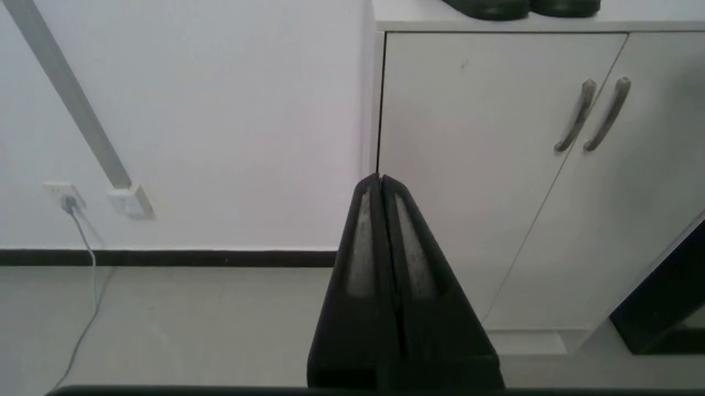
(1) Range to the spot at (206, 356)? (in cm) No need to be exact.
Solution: Roughly 93 cm from the viewpoint.
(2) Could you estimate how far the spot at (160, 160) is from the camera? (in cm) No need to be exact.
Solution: That's 85 cm.
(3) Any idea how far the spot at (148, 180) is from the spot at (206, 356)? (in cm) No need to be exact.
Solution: It's about 48 cm.
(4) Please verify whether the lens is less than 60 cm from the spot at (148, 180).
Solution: No
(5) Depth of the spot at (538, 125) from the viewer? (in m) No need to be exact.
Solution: The depth is 0.46 m.
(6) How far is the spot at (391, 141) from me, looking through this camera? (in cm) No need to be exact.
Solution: About 47 cm from the camera.
